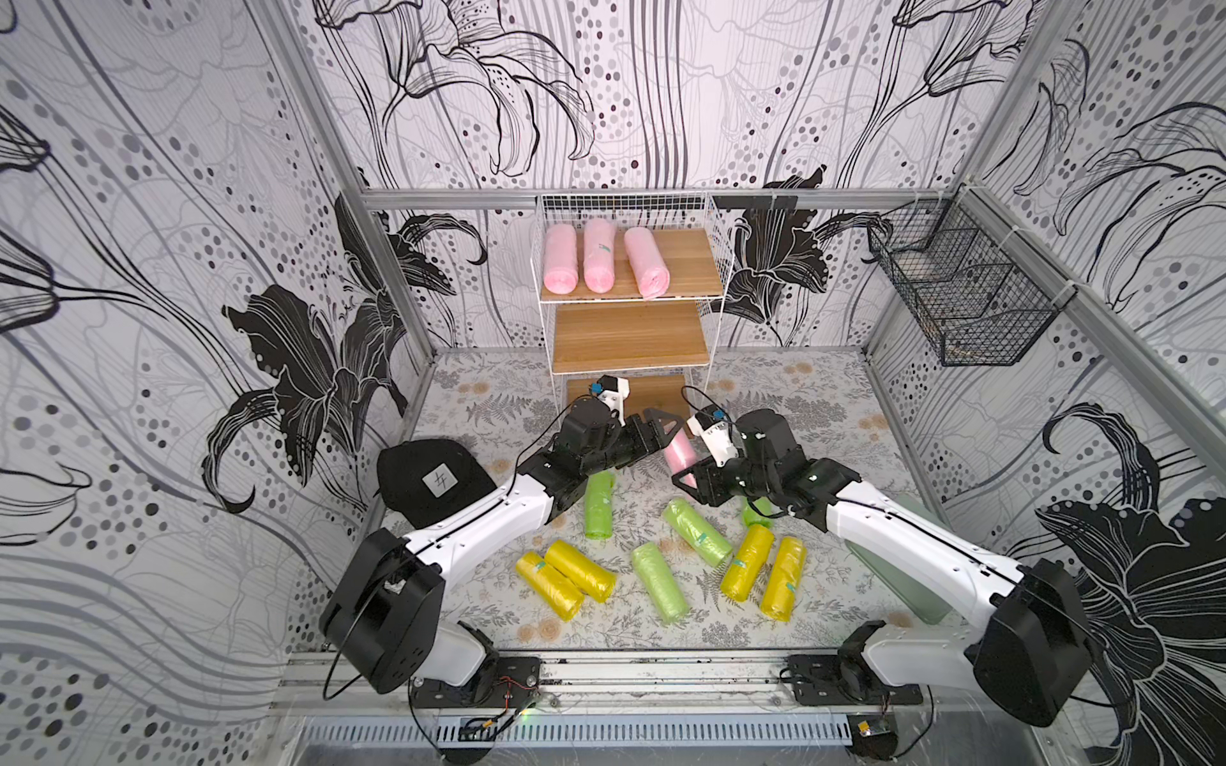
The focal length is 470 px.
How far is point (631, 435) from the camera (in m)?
0.72
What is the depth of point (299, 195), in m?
0.78
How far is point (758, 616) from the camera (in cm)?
81.9
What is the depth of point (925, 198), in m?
0.94
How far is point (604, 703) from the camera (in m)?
0.74
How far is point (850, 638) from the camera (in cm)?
69.3
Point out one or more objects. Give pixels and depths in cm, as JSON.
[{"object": "white slotted cable duct", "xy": [573, 729], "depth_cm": 71.6}]
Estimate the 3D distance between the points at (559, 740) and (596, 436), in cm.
47.7
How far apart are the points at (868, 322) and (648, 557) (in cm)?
84.7
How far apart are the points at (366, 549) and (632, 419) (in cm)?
38.4
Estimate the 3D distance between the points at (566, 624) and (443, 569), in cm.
42.8
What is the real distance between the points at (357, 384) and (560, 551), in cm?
54.1
